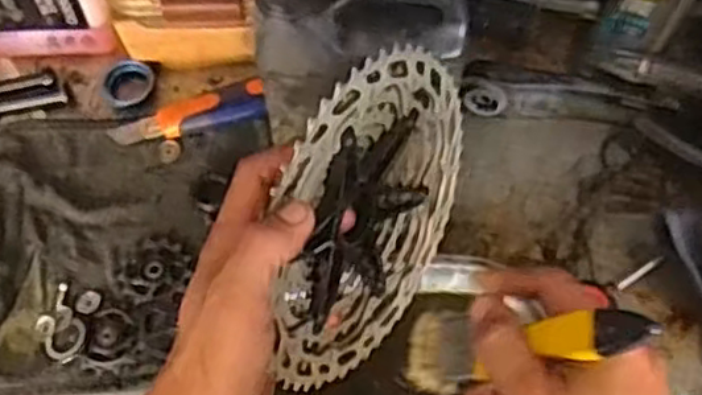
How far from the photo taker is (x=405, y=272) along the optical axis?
56.4 centimetres

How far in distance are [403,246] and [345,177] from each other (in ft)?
0.322

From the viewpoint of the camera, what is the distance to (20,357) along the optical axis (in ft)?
1.970

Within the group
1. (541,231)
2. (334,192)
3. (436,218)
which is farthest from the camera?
(541,231)

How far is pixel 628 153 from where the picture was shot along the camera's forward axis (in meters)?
0.665

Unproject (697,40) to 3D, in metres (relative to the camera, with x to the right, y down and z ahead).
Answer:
(0.267, -0.121, 0.684)

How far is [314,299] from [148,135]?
242 mm

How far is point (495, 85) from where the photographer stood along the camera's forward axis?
2.147ft

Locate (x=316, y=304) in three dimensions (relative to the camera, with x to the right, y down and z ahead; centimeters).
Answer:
(-2.0, 6.0, 49.7)

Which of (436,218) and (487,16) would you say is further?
(487,16)

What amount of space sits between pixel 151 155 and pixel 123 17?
4.13 inches

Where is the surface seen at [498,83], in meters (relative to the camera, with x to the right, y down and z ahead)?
(0.109, -0.084, 0.654)

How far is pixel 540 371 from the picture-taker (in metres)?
0.404

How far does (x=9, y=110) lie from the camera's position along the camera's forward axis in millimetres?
690

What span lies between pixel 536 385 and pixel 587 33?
1.278 feet

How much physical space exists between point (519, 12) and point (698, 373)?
299mm

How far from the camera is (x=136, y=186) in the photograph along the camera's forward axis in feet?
2.178

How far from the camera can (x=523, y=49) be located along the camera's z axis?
703mm

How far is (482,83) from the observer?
0.656 metres

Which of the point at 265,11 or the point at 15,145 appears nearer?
the point at 265,11

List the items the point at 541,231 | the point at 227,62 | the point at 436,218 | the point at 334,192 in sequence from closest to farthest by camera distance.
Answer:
1. the point at 334,192
2. the point at 436,218
3. the point at 541,231
4. the point at 227,62

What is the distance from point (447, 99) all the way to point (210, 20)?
0.578ft

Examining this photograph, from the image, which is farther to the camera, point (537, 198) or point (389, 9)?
point (537, 198)
